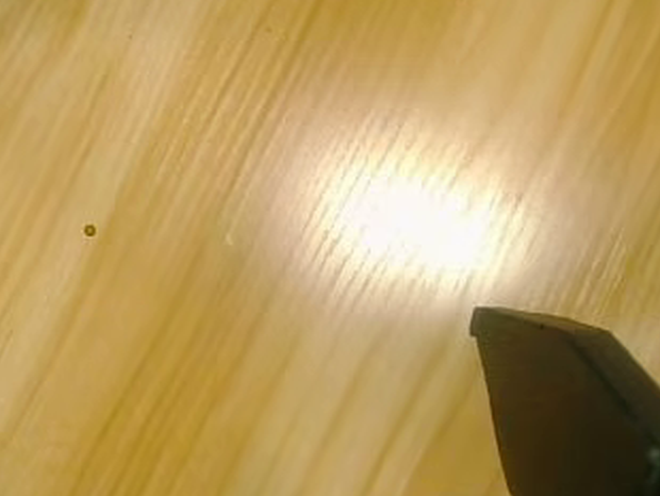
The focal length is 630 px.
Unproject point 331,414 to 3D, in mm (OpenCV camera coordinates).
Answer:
(1, 55, 208)

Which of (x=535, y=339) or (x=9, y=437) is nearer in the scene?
(x=535, y=339)

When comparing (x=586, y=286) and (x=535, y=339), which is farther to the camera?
(x=586, y=286)

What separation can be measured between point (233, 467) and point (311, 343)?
0.161ft

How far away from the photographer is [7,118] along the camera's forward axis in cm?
20.6

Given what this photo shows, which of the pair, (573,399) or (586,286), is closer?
(573,399)

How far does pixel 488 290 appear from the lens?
228mm

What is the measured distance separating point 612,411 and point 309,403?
13.3 centimetres

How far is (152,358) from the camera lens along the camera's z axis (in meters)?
0.200

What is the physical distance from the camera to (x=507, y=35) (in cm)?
24.7

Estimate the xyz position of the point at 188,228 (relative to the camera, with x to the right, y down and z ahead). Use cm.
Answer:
(-4.7, -0.7, 21.1)

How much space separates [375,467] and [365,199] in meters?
0.090

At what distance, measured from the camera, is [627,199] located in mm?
244

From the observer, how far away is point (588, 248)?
0.779 feet

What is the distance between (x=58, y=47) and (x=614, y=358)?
19.4 centimetres

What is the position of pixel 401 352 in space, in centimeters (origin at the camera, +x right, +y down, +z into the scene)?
(2.4, 3.5, 21.7)

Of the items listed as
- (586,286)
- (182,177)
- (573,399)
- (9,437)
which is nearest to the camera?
(573,399)

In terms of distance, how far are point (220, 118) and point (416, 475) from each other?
0.137m

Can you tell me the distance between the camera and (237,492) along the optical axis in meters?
0.197

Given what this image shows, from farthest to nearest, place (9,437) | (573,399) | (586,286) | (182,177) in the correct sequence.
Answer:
(586,286), (182,177), (9,437), (573,399)

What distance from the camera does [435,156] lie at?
233 millimetres

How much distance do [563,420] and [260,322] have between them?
0.127 metres

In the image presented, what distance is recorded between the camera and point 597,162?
24.4 centimetres
